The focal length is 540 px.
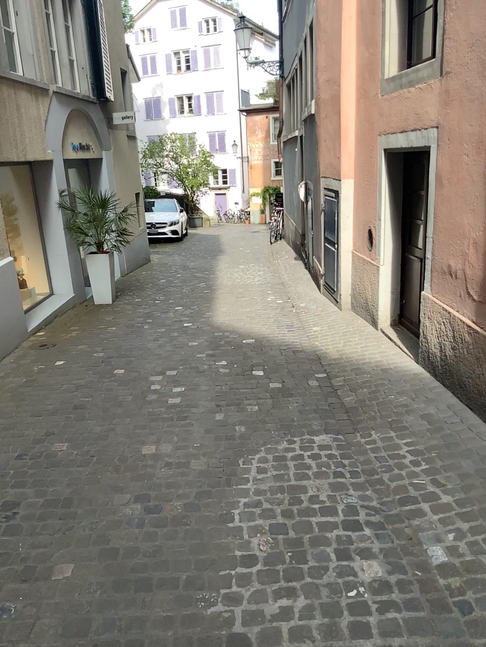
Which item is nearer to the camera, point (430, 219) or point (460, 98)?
point (460, 98)

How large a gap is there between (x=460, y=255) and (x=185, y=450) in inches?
82.3

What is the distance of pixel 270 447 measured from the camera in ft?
10.5

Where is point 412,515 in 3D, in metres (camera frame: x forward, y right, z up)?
(2.48, 0.79, -0.92)

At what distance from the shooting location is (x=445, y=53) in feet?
11.0

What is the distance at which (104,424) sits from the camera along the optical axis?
354cm

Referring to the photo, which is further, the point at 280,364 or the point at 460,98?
the point at 280,364

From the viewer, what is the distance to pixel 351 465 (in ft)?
9.66

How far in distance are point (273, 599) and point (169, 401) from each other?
79.2 inches

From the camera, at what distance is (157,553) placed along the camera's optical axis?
7.58 feet

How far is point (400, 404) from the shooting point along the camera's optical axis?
3.59 m

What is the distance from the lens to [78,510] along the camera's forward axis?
8.59 feet

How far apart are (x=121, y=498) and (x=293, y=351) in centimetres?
252

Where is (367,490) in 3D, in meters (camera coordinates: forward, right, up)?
(2.70, 0.63, -0.88)

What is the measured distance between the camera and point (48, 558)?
90.5 inches

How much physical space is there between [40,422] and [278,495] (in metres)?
1.79

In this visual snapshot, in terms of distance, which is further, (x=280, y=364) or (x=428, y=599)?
(x=280, y=364)

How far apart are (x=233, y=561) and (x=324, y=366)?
2.42 m

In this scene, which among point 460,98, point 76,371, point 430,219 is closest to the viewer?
point 460,98

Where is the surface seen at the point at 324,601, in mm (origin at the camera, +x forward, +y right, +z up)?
(2021, 309, -1074)

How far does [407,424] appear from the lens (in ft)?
10.8

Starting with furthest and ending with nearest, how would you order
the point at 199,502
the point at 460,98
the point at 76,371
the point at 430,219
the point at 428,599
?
the point at 76,371 > the point at 430,219 > the point at 460,98 > the point at 199,502 > the point at 428,599

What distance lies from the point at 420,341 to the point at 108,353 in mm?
2751
